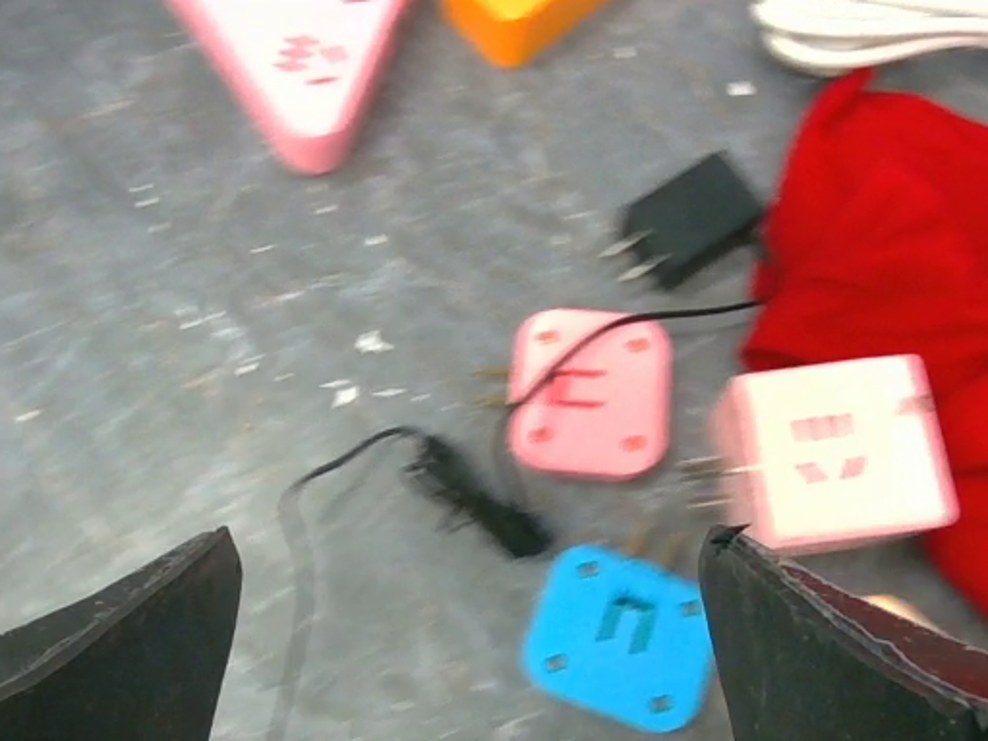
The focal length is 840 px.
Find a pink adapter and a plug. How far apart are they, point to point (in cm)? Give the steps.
Pink adapter: pixel (832, 469), depth: about 27.0 cm
Plug: pixel (689, 223), depth: about 32.9 cm
Gap across the image: about 10.1 cm
Depth gap = 32.9 - 27.0 = 5.9 cm
Total distance = sqrt(gap across the image^2 + depth gap^2) = sqrt(10.1^2 + 5.9^2) = 11.7 cm
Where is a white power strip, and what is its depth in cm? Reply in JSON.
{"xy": [838, 29], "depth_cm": 33.6}
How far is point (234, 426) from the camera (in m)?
0.335
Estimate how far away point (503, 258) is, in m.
0.353
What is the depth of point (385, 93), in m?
0.372
